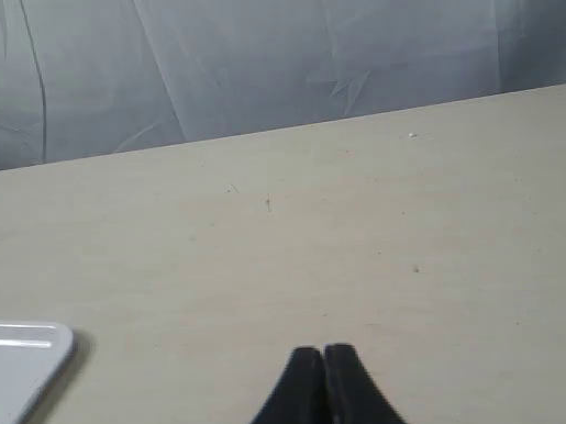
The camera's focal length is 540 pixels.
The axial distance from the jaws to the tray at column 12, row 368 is 24.0 centimetres.
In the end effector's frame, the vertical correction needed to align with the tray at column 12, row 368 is 15.0 centimetres down.
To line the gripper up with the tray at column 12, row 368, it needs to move 22.0 centimetres left.
